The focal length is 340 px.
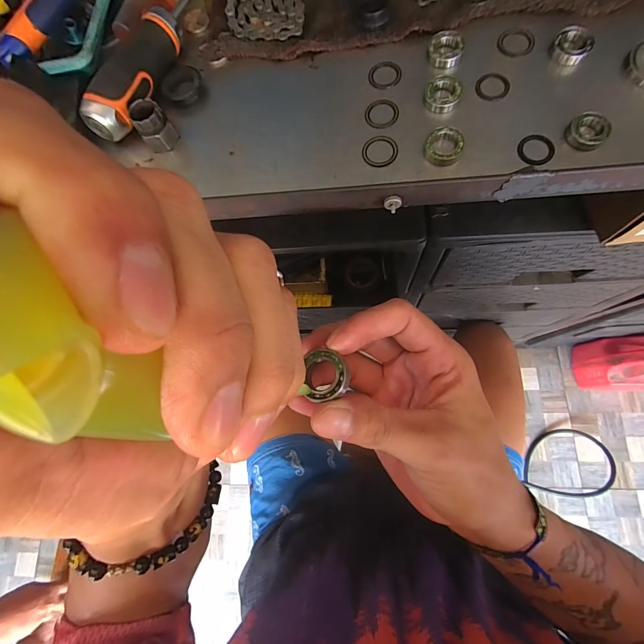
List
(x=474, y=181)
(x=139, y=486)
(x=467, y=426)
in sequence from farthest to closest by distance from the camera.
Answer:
1. (x=474, y=181)
2. (x=467, y=426)
3. (x=139, y=486)

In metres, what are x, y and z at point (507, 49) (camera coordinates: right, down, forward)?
(0.140, -0.205, 0.258)

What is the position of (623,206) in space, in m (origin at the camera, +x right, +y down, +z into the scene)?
(0.258, -0.099, 0.292)

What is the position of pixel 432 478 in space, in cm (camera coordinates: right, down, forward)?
(5.3, 7.5, 16.5)

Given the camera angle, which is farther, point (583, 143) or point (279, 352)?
point (583, 143)

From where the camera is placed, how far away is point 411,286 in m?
0.49

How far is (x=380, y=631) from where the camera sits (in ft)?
0.79

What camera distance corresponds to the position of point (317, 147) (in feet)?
0.86

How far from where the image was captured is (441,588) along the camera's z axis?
28.2cm

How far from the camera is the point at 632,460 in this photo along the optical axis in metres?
0.95

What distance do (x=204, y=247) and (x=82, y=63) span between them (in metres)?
0.32

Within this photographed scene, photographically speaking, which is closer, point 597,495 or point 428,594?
point 428,594

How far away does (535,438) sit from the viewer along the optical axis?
99.2 cm

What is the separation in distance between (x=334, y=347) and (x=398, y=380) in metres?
0.06

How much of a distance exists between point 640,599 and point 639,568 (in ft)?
0.08

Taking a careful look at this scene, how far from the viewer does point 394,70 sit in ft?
0.86

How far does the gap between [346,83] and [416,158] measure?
0.294ft

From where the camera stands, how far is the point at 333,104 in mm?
269

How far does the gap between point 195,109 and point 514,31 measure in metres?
0.26

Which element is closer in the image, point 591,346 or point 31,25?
point 31,25

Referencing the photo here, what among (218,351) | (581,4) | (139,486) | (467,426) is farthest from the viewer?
(581,4)

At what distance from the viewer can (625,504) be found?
935 millimetres

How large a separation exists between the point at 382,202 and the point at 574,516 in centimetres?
113.9
